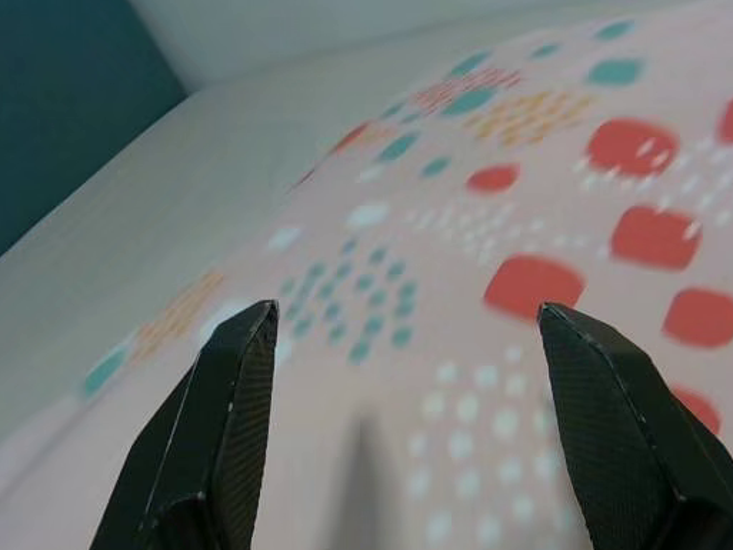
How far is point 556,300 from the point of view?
0.627 ft

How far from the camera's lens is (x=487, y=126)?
0.273m

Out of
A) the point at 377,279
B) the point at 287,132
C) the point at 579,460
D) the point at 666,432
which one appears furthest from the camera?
the point at 287,132

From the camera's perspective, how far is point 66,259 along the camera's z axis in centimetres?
87.3

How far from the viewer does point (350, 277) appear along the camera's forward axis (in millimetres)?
231

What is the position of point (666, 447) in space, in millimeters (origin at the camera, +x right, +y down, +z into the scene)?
(37, 21, 74)

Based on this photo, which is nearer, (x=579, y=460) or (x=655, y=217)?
(x=579, y=460)

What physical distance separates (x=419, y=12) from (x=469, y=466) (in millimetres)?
873

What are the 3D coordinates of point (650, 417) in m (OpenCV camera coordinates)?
(0.037, 0.019, 0.077)

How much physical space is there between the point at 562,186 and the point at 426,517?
133mm

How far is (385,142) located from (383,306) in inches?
4.86

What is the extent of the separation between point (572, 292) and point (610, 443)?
0.114 meters

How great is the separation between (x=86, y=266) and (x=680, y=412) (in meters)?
0.900

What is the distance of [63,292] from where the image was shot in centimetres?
84.2

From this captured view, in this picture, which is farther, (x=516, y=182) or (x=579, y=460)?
(x=516, y=182)

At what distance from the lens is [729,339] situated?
0.169m

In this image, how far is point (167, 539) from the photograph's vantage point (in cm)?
6.7

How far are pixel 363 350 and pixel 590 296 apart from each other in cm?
7.7

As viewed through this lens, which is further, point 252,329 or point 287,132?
point 287,132

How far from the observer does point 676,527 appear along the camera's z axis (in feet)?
0.233

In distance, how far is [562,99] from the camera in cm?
26.2

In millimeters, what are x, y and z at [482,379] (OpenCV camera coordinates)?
(35, 31, 179)

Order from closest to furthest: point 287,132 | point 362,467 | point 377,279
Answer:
point 362,467
point 377,279
point 287,132
